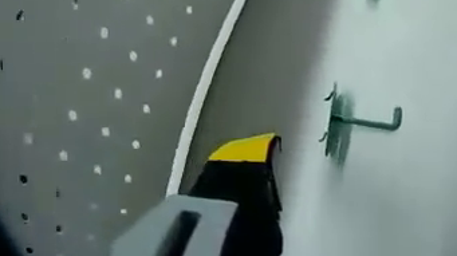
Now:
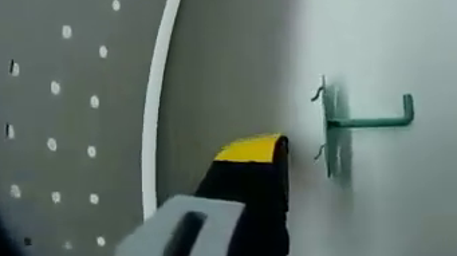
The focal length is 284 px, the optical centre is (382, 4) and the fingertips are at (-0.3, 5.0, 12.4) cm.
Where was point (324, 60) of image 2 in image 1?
[341, 74]
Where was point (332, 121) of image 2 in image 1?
[337, 116]
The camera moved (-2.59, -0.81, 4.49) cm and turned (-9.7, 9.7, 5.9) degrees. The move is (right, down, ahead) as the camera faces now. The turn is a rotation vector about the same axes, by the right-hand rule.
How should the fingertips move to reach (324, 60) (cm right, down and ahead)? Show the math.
Same point in image 1: (341, 74)
Lens distortion: small
Corrected for the turn = (341, 74) rotated by (9.7, -9.7, -5.9) degrees = (297, 33)
Parallax in x = 297 - 324 = -27 px
Pixels from centre = 297 - 382 = -85 px
Depth = (focal length * move right - pixels from centre * move ahead) / parallax = (284 * (-2.59) - (-85) * 4.49) / (-27) = (-735.56 - (-381.65)) / (-27) = -353.91 / (-27) = 13.1 cm
Right of the camera = (x - centre x) * depth / focal length = (324 - 382) * 13.1 / 284 = -2.7 cm
Down from the camera = (y - centre y) * depth / focal length = (60 - 4) * 13.1 / 284 = 2.6 cm
From the fingertips = (right, down, depth) - fingertips = (-2.7, 2.6, 13.1) - (-0.3, 5.0, 12.4) = (-2.4, -2.4, 0.7) cm
Would closing now pinch that exact spot? no
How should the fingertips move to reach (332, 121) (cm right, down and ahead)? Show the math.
Same point in image 1: (337, 116)
Lens distortion: significant, but it mostly cancels in the depth
Corrected for the turn = (337, 116) rotated by (9.7, -9.7, -5.9) degrees = (299, 73)
Parallax in y = 73 - 121 = -48 px
Pixels from centre = 73 - 4 = 69 px
Depth = (focal length * move down - pixels from centre * move ahead) / parallax = (284 * (-0.81) - 69 * 4.49) / (-48) = (-230.04 - 309.81) / (-48) = -539.85 / (-48) = 11.2 cm
Right of the camera ~ -2.1 cm
Down from the camera ~ 4.9 cm
From the fingertips = (right, down, depth) - fingertips = (-2.1, 4.9, 11.2) - (-0.3, 5.0, 12.4) = (-1.8, -0.1, -1.2) cm
Would closing now pinch that exact spot? yes
